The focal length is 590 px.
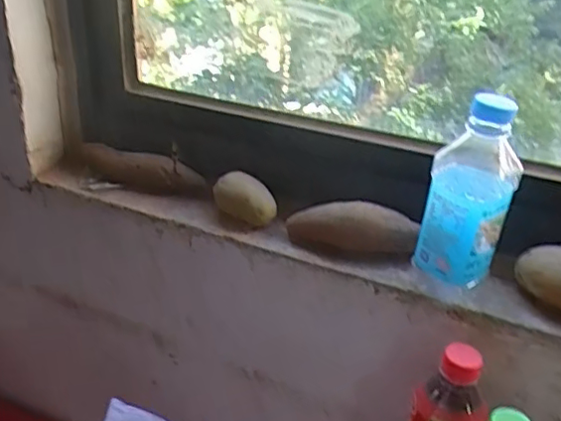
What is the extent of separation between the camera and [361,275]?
1.812ft

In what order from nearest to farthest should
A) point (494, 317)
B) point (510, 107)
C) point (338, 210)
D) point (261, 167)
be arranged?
1. point (510, 107)
2. point (494, 317)
3. point (338, 210)
4. point (261, 167)

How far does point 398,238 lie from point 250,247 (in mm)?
143

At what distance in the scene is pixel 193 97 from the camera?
2.142ft

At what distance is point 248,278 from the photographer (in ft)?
1.985

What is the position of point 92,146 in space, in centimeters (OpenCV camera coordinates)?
(-21.6, -7.4, 67.1)

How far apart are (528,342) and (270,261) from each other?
0.780 ft

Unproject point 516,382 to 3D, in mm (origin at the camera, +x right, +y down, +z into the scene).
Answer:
(211, 154, 541)

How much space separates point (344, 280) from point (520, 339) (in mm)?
158

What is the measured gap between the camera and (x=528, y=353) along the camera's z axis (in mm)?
518

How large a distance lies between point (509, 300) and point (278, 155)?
0.862 feet

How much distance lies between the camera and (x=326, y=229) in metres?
0.576

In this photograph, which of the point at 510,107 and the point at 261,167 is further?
the point at 261,167

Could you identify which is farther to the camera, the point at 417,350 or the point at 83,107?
the point at 83,107

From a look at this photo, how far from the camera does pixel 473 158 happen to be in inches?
19.00

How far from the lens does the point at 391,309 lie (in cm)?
55.4

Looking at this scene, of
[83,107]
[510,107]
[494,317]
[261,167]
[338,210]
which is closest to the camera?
[510,107]

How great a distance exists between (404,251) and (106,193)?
1.084 feet

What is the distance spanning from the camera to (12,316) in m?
0.872

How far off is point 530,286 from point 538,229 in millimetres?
55

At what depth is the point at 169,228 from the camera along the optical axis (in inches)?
24.36

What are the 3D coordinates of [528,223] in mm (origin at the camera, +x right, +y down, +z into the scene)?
(222, 12, 544)

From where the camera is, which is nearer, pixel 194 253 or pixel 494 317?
pixel 494 317
